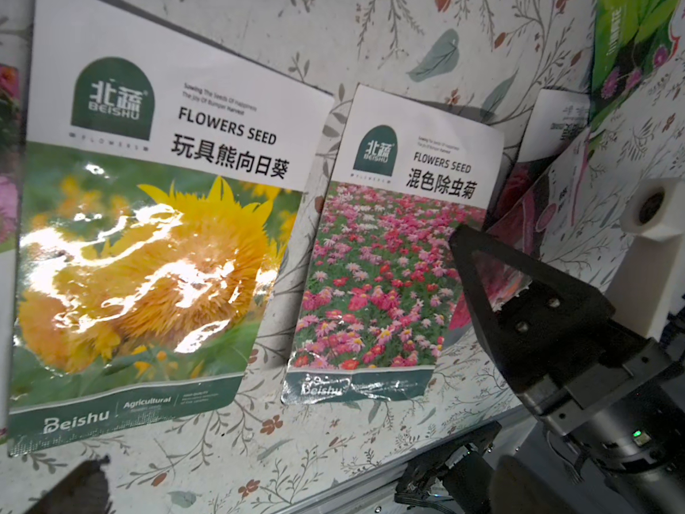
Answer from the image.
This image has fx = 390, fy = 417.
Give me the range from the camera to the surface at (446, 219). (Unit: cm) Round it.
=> 27 centimeters
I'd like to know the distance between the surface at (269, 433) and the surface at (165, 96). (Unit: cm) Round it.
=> 22 centimeters
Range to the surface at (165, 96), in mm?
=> 131 millimeters
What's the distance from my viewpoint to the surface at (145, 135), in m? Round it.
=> 0.13 meters
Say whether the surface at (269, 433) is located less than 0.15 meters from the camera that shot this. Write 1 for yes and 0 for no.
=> 0
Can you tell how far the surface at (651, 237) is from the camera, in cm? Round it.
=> 24 centimeters
